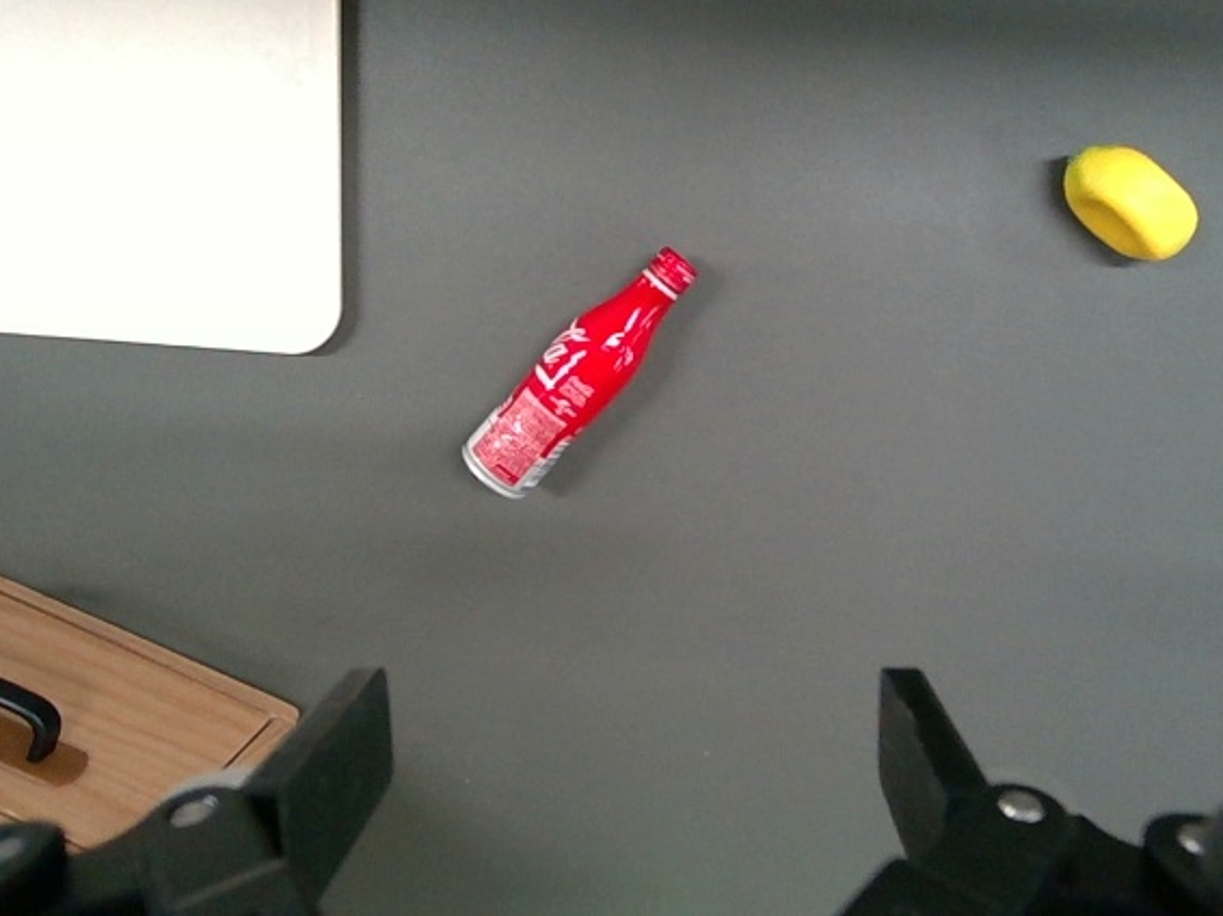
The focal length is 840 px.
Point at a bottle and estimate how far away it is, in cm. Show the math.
Pixel: (593, 355)
Endpoints: (486, 482), (681, 257)
Apparent span = sqrt((681 - 486)^2 + (482 - 257)^2) = 298 px
Real span: about 18.7 cm
Depth = focal length * real span / apparent span = 840 * 18.7 / 298 = 52.7 cm
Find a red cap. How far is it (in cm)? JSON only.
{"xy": [670, 266], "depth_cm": 51.2}
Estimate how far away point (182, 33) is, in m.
0.53
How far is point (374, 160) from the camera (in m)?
0.54
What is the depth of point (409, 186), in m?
0.54
